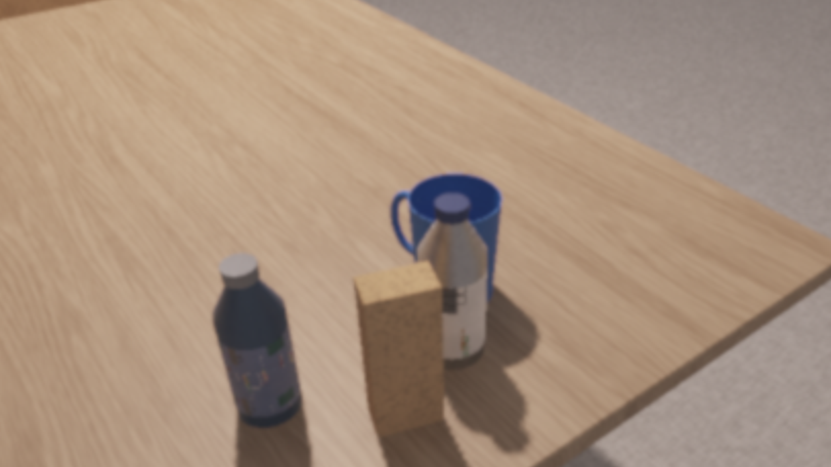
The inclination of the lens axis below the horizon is 35 degrees.
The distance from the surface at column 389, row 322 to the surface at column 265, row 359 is 4.7 inches.
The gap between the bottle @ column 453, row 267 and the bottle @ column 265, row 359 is 4.8 inches.
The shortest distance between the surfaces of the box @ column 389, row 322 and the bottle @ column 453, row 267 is 1.3 inches.
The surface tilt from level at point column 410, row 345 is 90 degrees.
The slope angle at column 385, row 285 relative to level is 0 degrees.
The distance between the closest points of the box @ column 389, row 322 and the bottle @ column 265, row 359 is 2.4 inches.
